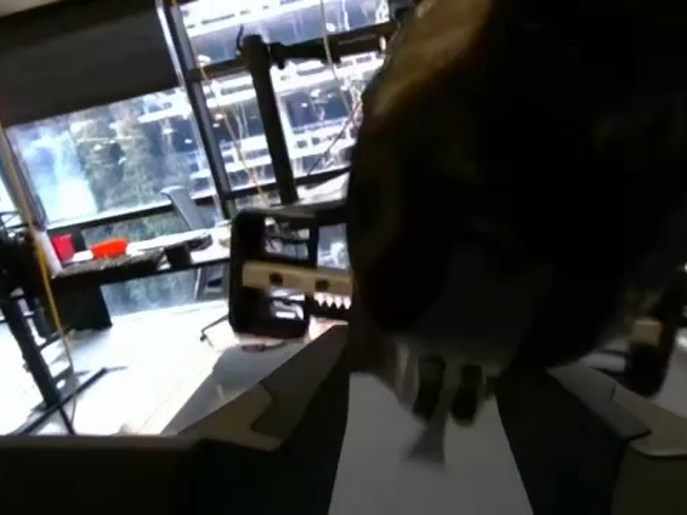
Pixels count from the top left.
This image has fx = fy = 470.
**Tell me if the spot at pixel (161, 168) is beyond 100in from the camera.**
Yes

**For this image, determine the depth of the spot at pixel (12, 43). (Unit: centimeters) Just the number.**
299.7

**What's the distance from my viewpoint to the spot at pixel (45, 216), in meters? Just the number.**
3.378

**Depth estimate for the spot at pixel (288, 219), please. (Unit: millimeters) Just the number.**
202

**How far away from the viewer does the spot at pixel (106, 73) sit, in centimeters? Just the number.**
302.5

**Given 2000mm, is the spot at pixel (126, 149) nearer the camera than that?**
No

